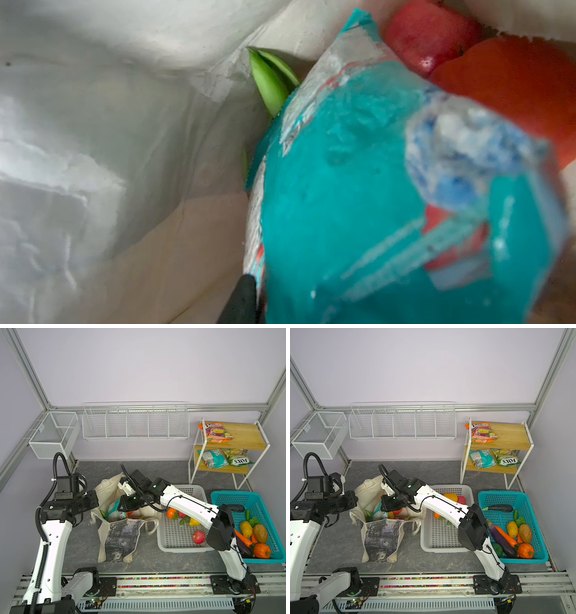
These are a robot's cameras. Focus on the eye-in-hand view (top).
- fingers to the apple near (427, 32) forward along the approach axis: 96 mm
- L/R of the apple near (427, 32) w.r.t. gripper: right
